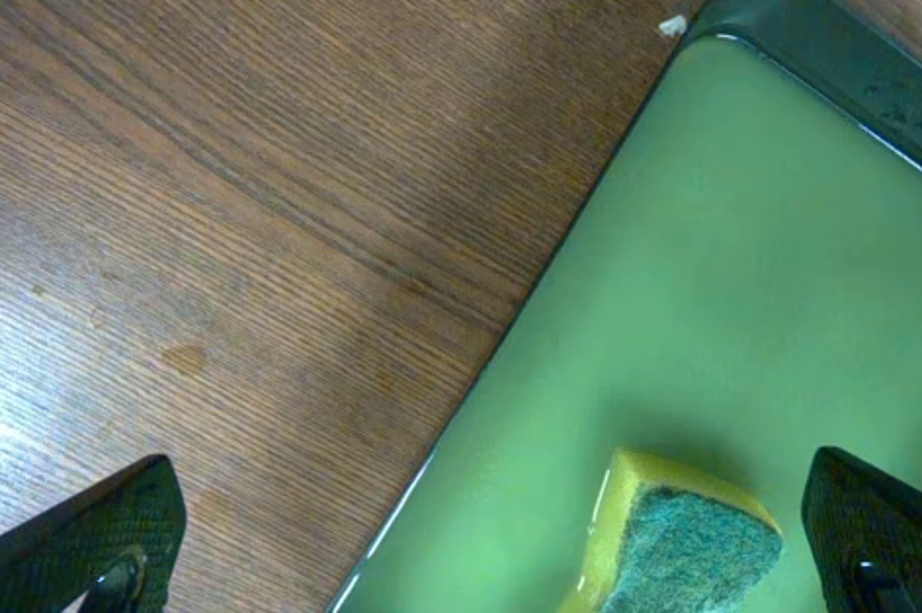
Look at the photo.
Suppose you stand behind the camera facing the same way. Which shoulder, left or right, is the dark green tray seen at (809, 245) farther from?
left
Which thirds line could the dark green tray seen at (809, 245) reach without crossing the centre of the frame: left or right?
right
